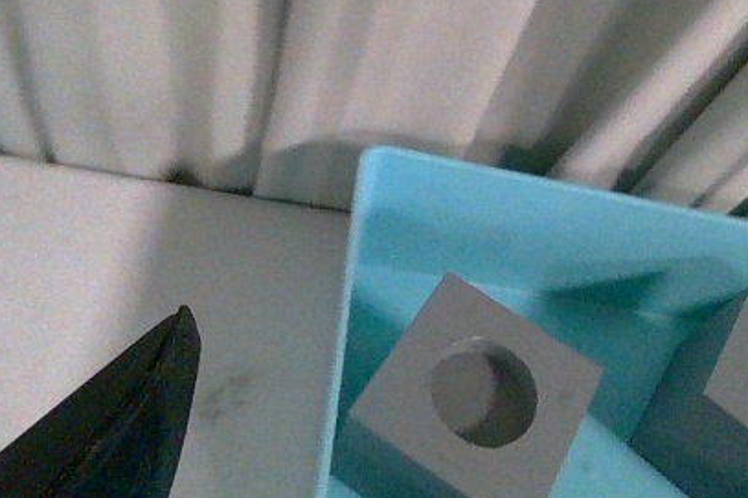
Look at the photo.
Tell me: which way should the gripper move sideways to avoid the round-recess cube at [401, 452], left or right? Answer: right
With the square-recess cube at [739, 441] as the goal, is the required motion of the round-recess cube at [401, 452] to the left or to the right in the image? Answer: right
